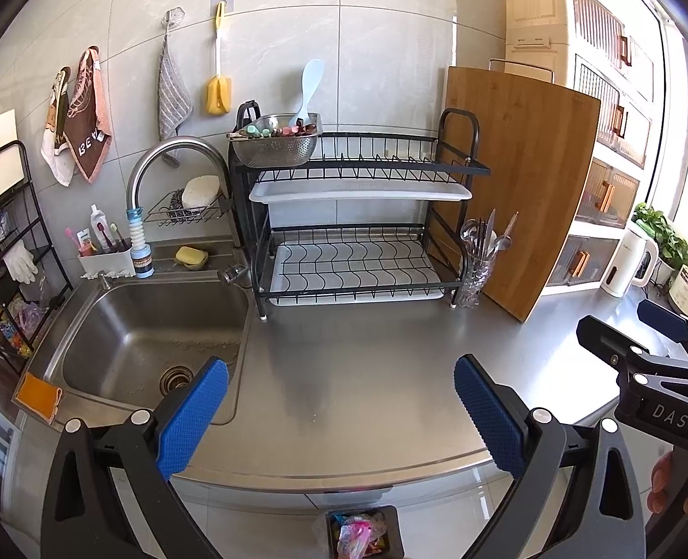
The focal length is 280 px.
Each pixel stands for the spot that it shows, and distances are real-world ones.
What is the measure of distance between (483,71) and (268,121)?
1.490 ft

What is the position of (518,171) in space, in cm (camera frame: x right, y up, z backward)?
(33.8, 20.8, -43.3)

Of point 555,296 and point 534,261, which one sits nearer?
point 534,261

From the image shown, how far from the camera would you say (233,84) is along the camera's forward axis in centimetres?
46.3

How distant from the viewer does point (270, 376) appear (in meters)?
0.437

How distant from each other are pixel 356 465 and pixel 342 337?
0.240 meters

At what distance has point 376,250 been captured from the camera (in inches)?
26.46

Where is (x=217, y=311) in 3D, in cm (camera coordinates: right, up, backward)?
(-35.1, -8.9, -71.3)

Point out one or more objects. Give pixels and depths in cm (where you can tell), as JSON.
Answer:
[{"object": "orange cloth", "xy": [39, 395]}, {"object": "tall bamboo cutting board", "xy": [523, 191], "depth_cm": 43.9}, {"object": "black two-tier wire dish rack", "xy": [360, 241]}, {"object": "small dark rectangular trash bin", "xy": [365, 537]}, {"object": "bare stainless-steel countertop", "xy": [379, 345], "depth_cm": 49.7}, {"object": "stainless-steel sink basin", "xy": [147, 331], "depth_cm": 72.4}]

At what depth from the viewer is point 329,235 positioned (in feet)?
2.322

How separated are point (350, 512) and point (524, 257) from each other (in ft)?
2.804

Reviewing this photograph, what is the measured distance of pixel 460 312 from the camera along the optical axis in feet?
1.853

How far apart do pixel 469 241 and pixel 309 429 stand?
17.01 inches

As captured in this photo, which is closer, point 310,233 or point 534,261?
point 534,261

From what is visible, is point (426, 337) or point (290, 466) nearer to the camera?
point (290, 466)

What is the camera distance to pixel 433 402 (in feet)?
1.315

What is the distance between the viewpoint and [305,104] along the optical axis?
0.478m

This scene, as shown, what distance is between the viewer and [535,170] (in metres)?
0.399
